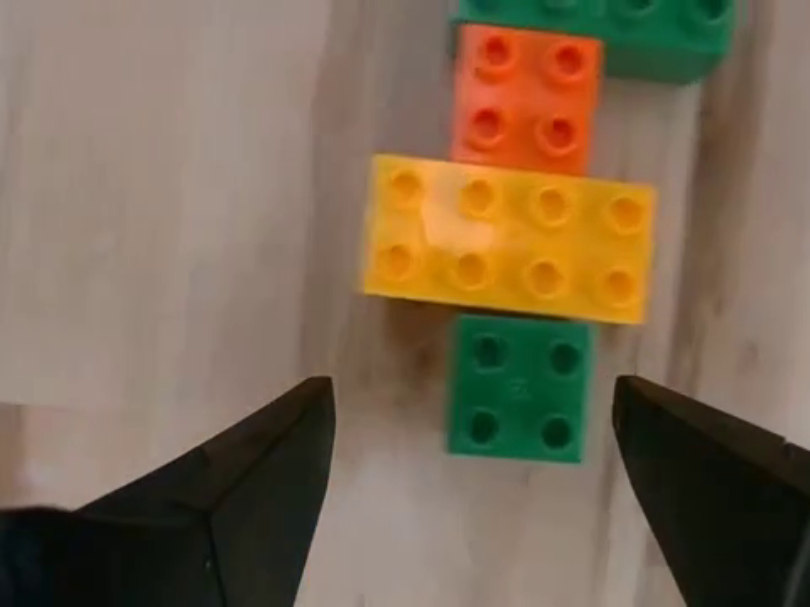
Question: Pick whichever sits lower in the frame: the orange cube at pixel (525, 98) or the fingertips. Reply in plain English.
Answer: In the frame, the fingertips appear lower than the orange cube at pixel (525, 98).

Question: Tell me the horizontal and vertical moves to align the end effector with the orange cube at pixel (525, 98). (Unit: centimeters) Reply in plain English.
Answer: Correction is 1.1 cm right and 5.6 cm up.

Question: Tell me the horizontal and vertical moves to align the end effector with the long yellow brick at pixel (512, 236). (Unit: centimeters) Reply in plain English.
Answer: Correction is 0.8 cm right and 2.7 cm up.

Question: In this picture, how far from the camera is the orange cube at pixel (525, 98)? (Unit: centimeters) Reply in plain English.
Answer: Around 12.2 cm.

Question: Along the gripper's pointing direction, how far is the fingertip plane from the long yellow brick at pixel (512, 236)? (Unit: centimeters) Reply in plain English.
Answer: The long yellow brick at pixel (512, 236): 2.3 cm.

